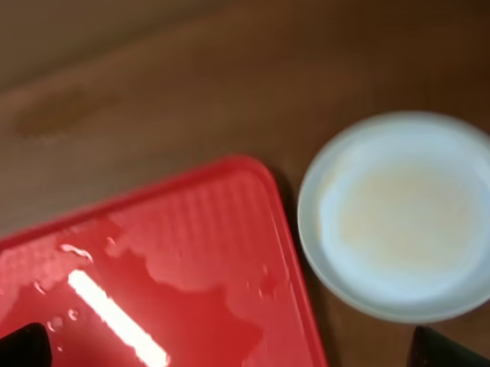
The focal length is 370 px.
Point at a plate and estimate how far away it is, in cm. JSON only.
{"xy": [414, 201], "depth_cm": 35.8}
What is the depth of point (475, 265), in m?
0.325
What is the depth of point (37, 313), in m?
0.448
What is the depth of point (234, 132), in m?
0.446
